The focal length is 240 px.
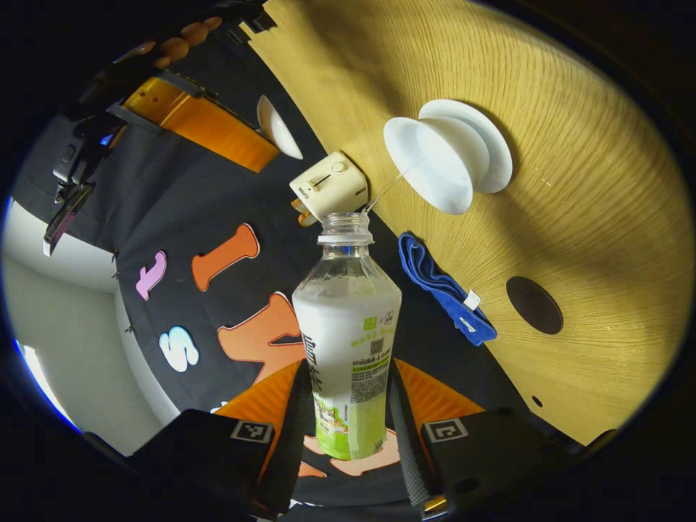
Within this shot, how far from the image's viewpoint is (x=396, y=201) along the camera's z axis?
0.450 m

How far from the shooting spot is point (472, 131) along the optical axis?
0.119 m

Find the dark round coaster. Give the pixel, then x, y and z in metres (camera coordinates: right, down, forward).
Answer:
[533,305], at (0.233, 0.062, 0.216)

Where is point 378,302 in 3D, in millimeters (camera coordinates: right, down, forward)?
(13, 20, 98)

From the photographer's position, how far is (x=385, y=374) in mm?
116

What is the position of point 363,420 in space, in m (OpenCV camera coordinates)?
(0.010, 0.112, 0.112)

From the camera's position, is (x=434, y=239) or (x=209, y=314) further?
(x=209, y=314)

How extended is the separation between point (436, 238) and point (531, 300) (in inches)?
8.76

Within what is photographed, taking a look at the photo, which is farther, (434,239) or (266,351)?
(266,351)

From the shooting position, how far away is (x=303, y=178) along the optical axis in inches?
20.08

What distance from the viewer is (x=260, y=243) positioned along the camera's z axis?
29.09 inches

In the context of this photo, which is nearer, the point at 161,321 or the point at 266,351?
the point at 266,351

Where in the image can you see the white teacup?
(438, 156)

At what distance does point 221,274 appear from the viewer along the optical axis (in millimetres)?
746

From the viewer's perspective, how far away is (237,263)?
2.441 feet

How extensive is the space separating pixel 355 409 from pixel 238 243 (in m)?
0.764

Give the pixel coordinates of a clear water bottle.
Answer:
[347,319]

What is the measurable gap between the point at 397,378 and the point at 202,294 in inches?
33.78

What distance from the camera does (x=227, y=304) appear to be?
0.708m

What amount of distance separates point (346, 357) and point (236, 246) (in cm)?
76.1
